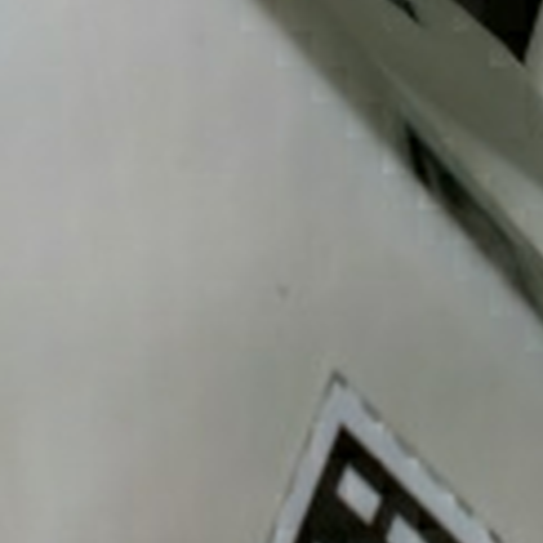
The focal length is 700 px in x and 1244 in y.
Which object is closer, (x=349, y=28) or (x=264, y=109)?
(x=264, y=109)

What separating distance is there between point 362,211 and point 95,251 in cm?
3.0

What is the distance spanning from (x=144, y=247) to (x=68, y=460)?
0.060 ft

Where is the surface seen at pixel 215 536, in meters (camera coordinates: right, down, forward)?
(-0.007, 0.018, 0.087)

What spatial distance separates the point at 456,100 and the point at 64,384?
0.239 feet

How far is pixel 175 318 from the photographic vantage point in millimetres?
82

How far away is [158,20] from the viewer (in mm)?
76

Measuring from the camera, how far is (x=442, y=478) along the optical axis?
0.08 meters

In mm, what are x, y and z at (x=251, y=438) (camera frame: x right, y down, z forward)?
(-2, 11, 84)

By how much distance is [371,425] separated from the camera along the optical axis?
0.08 meters

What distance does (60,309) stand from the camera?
0.08 m

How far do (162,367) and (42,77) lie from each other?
0.071ft

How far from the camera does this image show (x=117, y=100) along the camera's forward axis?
78 millimetres

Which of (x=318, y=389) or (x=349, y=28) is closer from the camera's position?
(x=318, y=389)

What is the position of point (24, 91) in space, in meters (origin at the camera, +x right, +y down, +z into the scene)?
(-0.026, -0.011, 0.079)

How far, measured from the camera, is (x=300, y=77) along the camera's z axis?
76mm

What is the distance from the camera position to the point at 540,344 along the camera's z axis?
79mm

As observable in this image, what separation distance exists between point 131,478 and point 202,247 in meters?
0.02

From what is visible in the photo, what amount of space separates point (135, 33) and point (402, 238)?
1.22 inches

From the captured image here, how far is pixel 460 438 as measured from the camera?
82mm

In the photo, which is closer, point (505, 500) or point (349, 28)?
point (505, 500)
